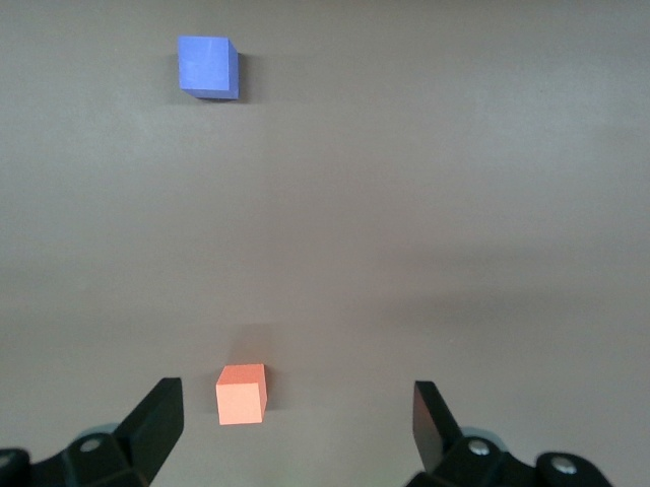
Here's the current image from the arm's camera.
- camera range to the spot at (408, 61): 530 mm
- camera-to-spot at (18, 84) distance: 516 mm
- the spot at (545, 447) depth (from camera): 657 mm
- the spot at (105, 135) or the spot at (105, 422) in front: the spot at (105, 135)
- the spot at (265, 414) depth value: 625 mm
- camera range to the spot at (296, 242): 572 mm
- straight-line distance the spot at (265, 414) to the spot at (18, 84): 584 mm
